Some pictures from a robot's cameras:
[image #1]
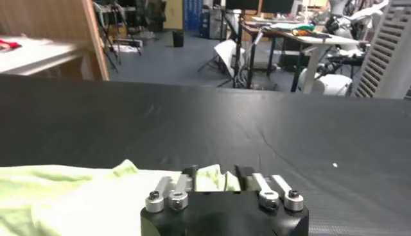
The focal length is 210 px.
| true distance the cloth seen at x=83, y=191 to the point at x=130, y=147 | 96 millimetres |
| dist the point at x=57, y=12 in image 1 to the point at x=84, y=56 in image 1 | 403 millimetres |
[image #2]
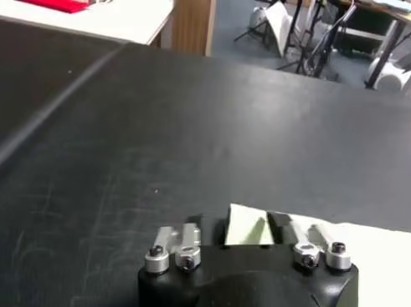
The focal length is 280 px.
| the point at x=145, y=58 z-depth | 492 millimetres |
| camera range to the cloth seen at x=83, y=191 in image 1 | 234 millimetres |
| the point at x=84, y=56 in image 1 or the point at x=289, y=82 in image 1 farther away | the point at x=289, y=82 in image 1 |
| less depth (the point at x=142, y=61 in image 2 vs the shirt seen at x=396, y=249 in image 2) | the shirt seen at x=396, y=249 in image 2 |
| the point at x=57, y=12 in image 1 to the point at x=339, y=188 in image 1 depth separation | 973 millimetres |
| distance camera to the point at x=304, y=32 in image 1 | 1464 millimetres |
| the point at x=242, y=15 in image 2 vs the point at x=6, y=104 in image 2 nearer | the point at x=6, y=104 in image 2 |
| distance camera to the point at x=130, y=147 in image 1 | 319 millimetres |
